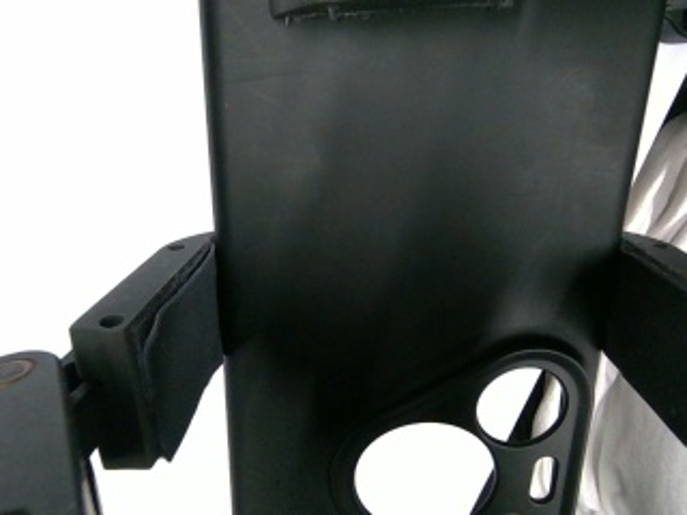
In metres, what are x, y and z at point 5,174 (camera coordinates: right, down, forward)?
(-0.113, -0.028, 0.164)

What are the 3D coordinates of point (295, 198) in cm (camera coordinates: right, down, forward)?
(-0.8, -1.0, 7.8)

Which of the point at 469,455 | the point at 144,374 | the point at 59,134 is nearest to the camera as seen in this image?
the point at 144,374

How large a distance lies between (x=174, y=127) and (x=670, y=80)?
0.720ft

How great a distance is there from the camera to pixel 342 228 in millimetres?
79

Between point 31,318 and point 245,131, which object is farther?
point 31,318

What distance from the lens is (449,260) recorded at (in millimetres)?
80

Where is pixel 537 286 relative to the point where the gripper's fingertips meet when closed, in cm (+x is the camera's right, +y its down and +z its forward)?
(1.6, -0.1, -3.0)

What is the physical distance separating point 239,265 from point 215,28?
0.038 meters

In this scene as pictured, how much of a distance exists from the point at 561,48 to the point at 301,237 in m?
0.052

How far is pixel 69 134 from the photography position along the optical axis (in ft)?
0.540

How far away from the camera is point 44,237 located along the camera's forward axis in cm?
17.2

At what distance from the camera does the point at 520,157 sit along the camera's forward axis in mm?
75

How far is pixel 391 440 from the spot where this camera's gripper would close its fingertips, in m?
0.141

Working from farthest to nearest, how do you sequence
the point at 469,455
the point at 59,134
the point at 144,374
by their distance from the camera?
the point at 469,455, the point at 59,134, the point at 144,374

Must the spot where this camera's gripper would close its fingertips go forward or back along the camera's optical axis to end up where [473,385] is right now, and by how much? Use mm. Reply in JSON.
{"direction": "back", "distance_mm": 25}

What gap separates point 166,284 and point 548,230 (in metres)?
0.064

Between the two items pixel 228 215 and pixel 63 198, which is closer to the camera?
pixel 228 215

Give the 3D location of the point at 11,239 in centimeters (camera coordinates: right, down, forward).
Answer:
(-11.5, -0.6, 17.0)

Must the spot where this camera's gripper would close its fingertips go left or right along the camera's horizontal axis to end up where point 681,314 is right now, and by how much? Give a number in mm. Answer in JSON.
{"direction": "right", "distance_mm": 33}

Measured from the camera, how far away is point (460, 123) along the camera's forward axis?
7.4cm

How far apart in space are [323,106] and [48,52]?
131 mm

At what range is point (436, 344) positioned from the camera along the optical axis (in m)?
0.085

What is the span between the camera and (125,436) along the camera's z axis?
6.9cm

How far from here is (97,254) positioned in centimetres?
17.6

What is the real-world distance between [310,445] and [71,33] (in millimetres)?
151
